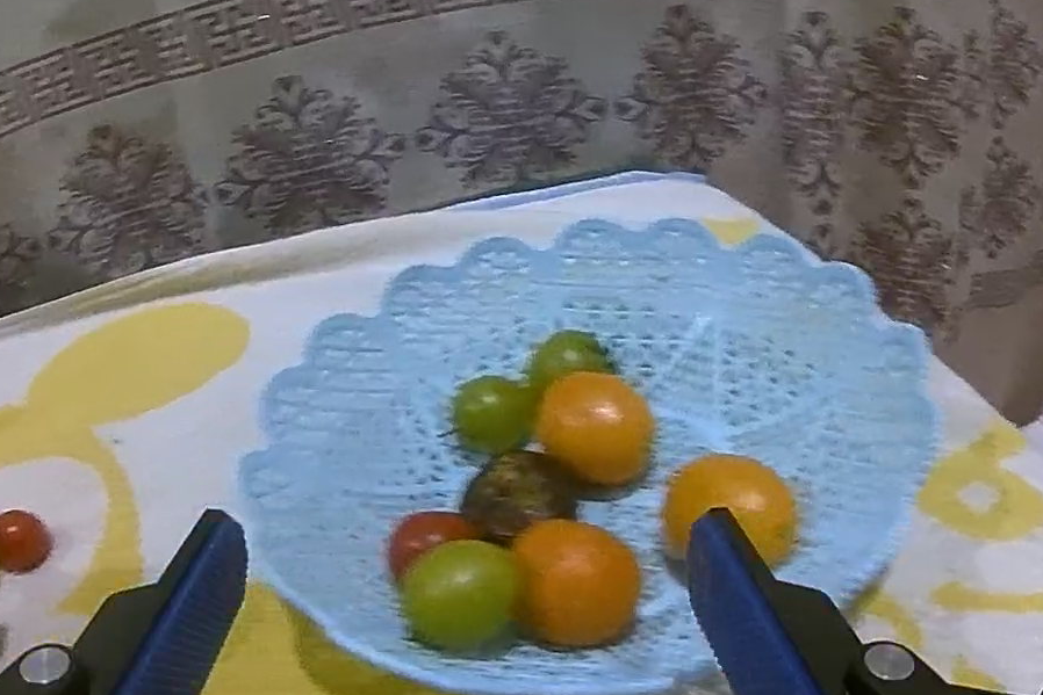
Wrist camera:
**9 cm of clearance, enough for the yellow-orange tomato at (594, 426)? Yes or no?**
Yes.

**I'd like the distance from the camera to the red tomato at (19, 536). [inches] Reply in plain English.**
The red tomato at (19, 536) has a depth from the camera of 9.9 in.

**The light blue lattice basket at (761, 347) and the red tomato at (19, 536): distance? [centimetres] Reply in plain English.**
Measured in 3D, the distance from the light blue lattice basket at (761, 347) to the red tomato at (19, 536) is 31.0 cm.

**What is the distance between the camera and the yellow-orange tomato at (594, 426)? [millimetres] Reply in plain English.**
The yellow-orange tomato at (594, 426) lies at roughly 228 mm from the camera.

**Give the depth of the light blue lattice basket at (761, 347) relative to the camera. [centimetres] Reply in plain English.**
The camera is separated from the light blue lattice basket at (761, 347) by 25.5 cm.

